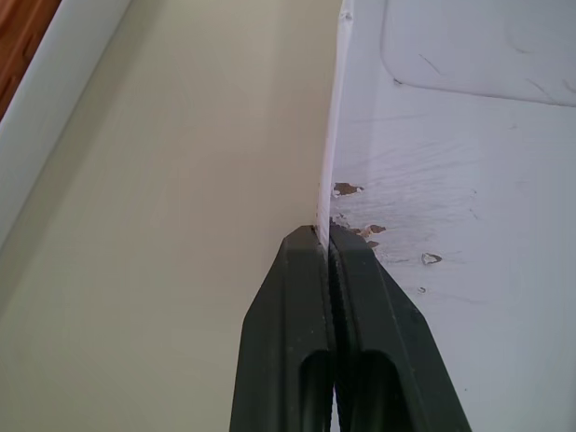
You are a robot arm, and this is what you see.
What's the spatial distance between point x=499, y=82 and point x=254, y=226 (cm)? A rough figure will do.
9
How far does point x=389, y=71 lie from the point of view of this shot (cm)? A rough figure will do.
11
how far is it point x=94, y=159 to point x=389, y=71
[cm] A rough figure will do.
10
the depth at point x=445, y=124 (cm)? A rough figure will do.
11
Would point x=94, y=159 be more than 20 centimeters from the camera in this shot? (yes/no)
No.
